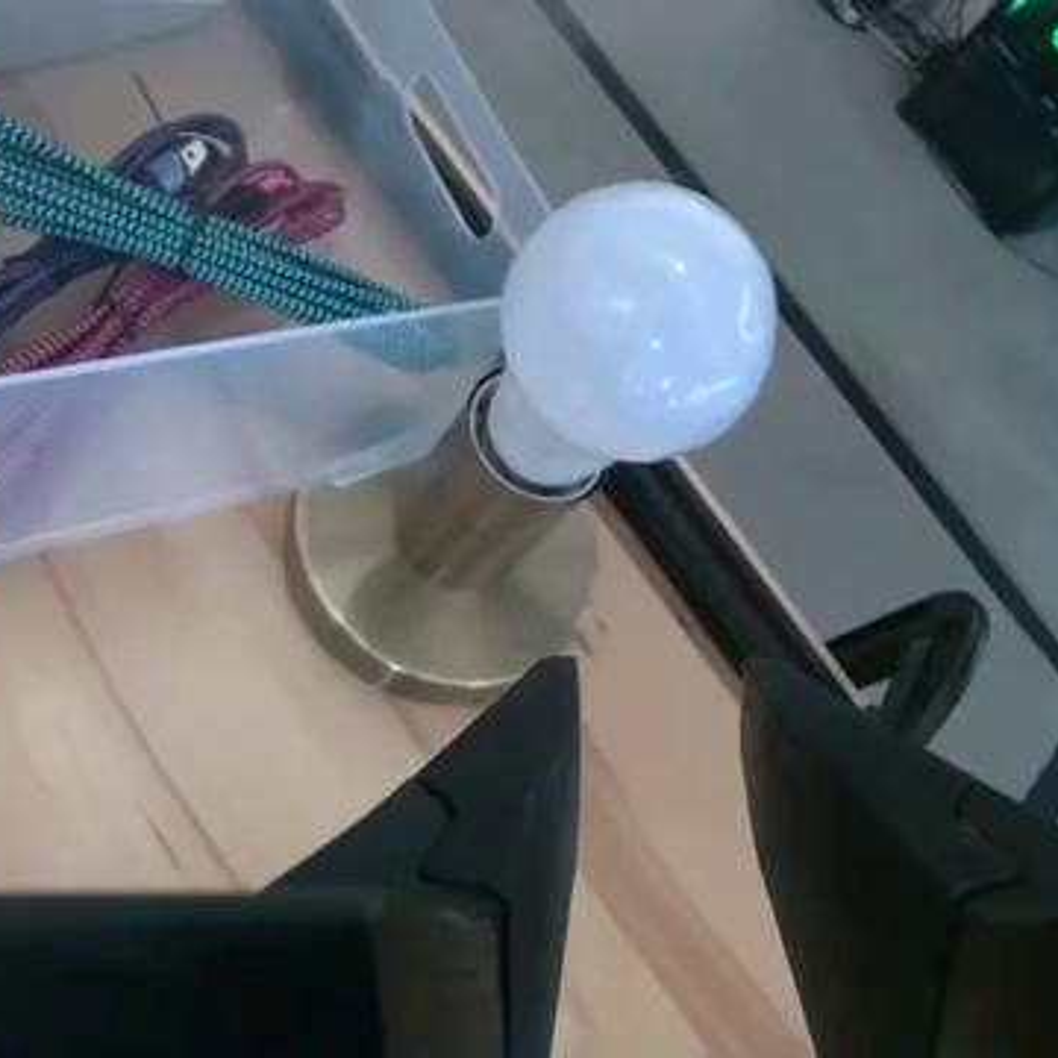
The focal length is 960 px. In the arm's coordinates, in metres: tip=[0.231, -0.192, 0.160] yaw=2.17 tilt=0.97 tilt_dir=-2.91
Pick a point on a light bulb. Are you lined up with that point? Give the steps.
Light bulb: at (639, 321)
Going straight down, the gripper lands at: (295, 904)
Error right in the picture ≈ 0.019 m
Error up in the picture ≈ 0.091 m
Picture right, in the arm's axes = (cos(yaw), sin(yaw)) = (cos(2.17), sin(2.17)) = (-0.564, 0.826)
Picture up, in the arm's axes = (-sin(yaw), cos(yaw)) = (-0.826, -0.564)
Move = error right * picture right + error up * picture up = 0.019 * (-0.564, 0.826) + 0.091 * (-0.826, -0.564) = (-0.086, -0.036) m
New position = tip + move = (0.231, -0.192) + (-0.086, -0.036) = (0.145, -0.228) m
Distance to move = sqrt((-0.086)^2 + (-0.036)^2) = 0.093 m
Lined up (within 0.02 m)? 0.093 >= 0.02, so no
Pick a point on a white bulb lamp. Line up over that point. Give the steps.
White bulb lamp: at (442, 553)
Going straight down, the gripper lands at: (295, 904)
Error right in the picture ≈ 0.020 m
Error up in the picture ≈ 0.091 m
Picture right, in the arm's axes = (cos(yaw), sin(yaw)) = (cos(2.17), sin(2.17)) = (-0.564, 0.826)
Picture up, in the arm's axes = (-sin(yaw), cos(yaw)) = (-0.826, -0.564)
Move = error right * picture right + error up * picture up = 0.020 * (-0.564, 0.826) + 0.091 * (-0.826, -0.564) = (-0.086, -0.035) m
New position = tip + move = (0.231, -0.192) + (-0.086, -0.035) = (0.145, -0.227) m
Distance to move = sqrt((-0.086)^2 + (-0.035)^2) = 0.093 m
Already lined up (within 0.02 m)? 0.093 >= 0.02, so no
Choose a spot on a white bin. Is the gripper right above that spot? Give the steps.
White bin: at (130, 442)
Going straight down, the gripper lands at: (295, 904)
Error right in the picture ≈ -0.064 m
Error up in the picture ≈ 0.084 m
Picture right, in the arm's axes = (cos(yaw), sin(yaw)) = (cos(2.17), sin(2.17)) = (-0.564, 0.826)
Picture up, in the arm's axes = (-sin(yaw), cos(yaw)) = (-0.826, -0.564)
Move = error right * picture right + error up * picture up = -0.064 * (-0.564, 0.826) + 0.084 * (-0.826, -0.564) = (-0.033, -0.100) m
New position = tip + move = (0.231, -0.192) + (-0.033, -0.100) = (0.198, -0.292) m
Distance to move = sqrt((-0.033)^2 + (-0.100)^2) = 0.105 m
Lined up (within 0.02 m)? 0.105 >= 0.02, so no
